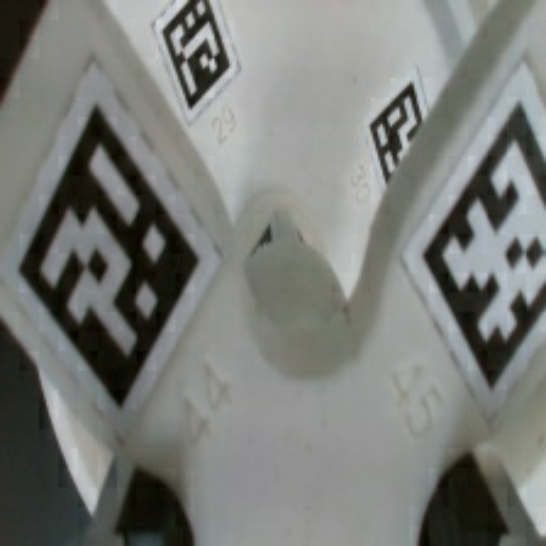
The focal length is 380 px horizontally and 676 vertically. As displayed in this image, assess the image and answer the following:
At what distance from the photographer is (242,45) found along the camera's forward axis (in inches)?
5.14

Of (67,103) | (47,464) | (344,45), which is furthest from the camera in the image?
(47,464)

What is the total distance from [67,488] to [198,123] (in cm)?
12.8

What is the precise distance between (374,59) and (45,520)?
19.3cm

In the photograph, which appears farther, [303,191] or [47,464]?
[47,464]

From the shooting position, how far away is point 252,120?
13.5cm

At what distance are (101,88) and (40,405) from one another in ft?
0.559

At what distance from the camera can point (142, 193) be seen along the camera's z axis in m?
0.048

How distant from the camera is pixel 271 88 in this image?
5.25 inches

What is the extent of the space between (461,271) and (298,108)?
0.297 feet

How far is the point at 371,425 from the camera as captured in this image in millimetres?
58

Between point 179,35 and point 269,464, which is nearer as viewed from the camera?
point 269,464

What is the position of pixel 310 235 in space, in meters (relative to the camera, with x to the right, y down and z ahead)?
(0.013, -0.007, 0.142)

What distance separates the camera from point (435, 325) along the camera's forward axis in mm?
54

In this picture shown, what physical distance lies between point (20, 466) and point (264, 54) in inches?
6.40

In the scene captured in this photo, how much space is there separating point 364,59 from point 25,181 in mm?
111

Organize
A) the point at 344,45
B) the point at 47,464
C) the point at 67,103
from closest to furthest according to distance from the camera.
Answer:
1. the point at 67,103
2. the point at 344,45
3. the point at 47,464

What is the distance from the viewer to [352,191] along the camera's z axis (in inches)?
5.50

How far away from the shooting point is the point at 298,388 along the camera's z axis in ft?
0.183

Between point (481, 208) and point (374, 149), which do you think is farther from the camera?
point (374, 149)

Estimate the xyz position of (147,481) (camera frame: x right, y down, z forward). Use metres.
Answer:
(-0.019, 0.018, 0.057)

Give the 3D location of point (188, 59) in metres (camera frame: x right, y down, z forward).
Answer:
(-0.030, -0.040, 0.133)

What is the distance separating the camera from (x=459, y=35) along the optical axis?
131mm
